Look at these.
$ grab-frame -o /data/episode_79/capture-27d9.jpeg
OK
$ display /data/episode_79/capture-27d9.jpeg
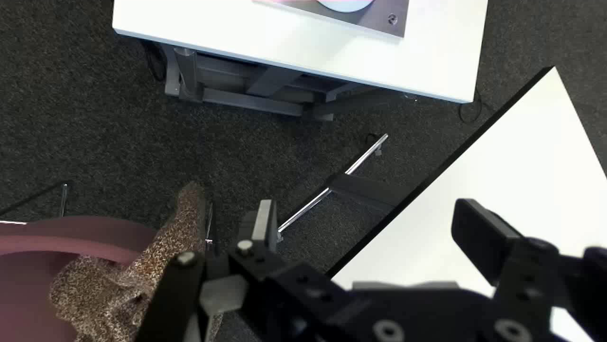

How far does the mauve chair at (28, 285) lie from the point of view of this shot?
27 inches
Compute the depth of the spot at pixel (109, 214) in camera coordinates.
44 inches
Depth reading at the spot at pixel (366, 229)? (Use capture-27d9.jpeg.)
56 inches
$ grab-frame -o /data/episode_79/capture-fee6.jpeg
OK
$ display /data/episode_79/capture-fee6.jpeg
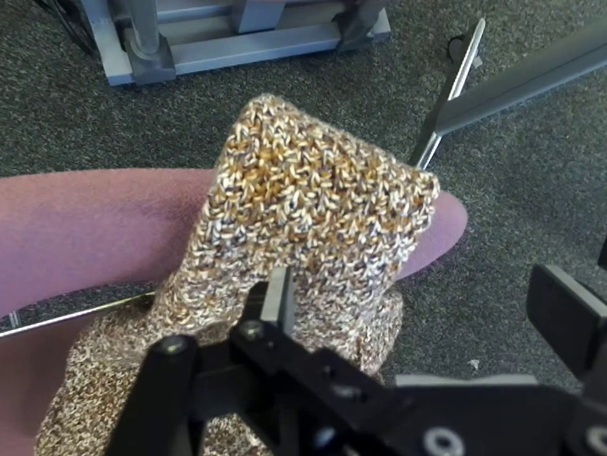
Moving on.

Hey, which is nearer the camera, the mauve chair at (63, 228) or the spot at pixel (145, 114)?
the mauve chair at (63, 228)
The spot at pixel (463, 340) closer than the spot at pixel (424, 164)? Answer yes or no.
no
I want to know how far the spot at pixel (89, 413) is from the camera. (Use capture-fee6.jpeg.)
16 inches
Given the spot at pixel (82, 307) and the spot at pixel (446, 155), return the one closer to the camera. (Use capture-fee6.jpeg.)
the spot at pixel (82, 307)
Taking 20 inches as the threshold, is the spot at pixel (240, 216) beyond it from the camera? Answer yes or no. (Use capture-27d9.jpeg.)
yes
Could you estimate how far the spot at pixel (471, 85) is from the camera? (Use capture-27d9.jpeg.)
24 inches
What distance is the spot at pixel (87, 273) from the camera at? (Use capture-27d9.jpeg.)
26 inches
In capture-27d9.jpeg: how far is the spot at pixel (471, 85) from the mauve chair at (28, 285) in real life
39 inches
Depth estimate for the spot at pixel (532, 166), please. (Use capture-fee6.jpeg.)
45 inches
